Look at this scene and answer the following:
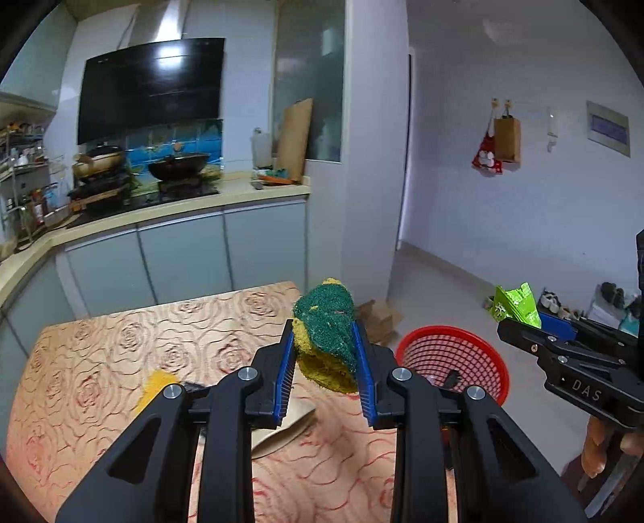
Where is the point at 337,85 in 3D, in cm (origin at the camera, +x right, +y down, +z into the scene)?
(6.0, -66.7, 73.4)

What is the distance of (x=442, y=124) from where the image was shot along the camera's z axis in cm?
169.0

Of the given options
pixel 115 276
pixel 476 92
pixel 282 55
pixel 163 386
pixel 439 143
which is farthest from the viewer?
pixel 439 143

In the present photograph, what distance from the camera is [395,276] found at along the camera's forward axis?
1.951 m

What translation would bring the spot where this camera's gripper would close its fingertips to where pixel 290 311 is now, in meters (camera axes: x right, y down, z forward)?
(-0.055, 0.044, 0.311)

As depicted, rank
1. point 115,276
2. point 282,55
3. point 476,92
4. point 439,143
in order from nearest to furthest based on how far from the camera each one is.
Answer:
point 115,276, point 282,55, point 476,92, point 439,143

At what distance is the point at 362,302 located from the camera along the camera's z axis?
3.845ft

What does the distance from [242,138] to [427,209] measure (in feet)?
5.534

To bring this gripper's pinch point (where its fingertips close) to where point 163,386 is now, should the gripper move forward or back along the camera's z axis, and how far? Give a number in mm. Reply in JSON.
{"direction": "forward", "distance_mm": 116}

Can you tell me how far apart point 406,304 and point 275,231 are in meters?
1.037

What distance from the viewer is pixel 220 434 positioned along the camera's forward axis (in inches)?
1.93

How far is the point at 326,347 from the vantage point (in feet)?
0.334

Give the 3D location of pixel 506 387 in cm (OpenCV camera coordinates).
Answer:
(28.5, 18.5, 27.0)

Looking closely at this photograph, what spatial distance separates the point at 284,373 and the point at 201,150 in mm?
1491

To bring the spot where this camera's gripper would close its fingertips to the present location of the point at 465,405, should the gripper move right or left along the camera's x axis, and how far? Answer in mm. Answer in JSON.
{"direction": "right", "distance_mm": 44}

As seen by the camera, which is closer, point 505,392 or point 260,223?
point 505,392

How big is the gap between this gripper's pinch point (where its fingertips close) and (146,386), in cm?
30.4

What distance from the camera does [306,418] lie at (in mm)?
234

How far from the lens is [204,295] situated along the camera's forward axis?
3.293ft

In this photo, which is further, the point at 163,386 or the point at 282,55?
the point at 282,55

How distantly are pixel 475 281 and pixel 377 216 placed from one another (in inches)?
54.21

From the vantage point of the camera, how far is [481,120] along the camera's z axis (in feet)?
4.499

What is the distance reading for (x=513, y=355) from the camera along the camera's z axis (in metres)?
1.101

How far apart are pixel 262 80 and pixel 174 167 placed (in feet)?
2.762

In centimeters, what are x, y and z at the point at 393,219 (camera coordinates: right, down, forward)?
(31.2, -21.2, 104.2)

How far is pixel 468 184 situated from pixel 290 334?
2.096m

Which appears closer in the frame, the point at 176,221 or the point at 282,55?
the point at 176,221
